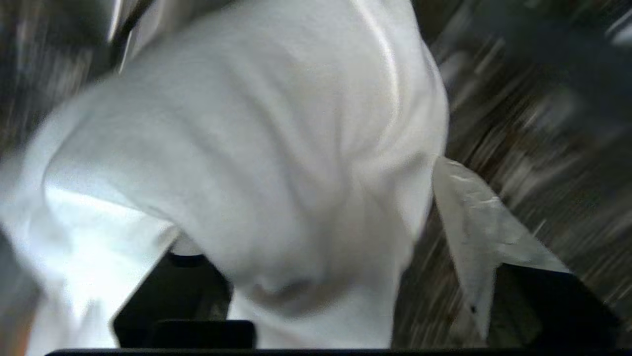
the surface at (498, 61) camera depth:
0.322 m
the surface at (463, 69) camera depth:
0.349 m
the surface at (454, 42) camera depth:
0.353 m
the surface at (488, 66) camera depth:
0.331 m
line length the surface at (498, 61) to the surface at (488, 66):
0.011 m
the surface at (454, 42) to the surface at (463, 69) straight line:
0.033 m
